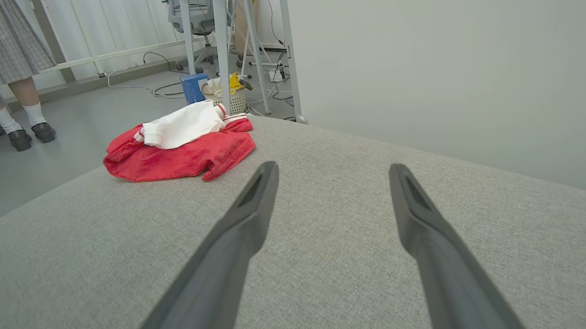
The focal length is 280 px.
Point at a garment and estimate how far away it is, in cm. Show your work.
Location: (138, 161)
Edges: (104, 160), (254, 144)
Size in pixels = √((254 - 104)² + (160 - 144)²) = 151 px
Real size ≈ 20.9 cm
Distance = focal length · real size / size in pixels = 280 · 20.9 / 151 = 38.8 cm
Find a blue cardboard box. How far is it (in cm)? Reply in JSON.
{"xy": [194, 82], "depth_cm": 170.6}
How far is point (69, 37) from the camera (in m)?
2.285
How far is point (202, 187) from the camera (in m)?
0.360
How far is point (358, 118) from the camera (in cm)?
74.3
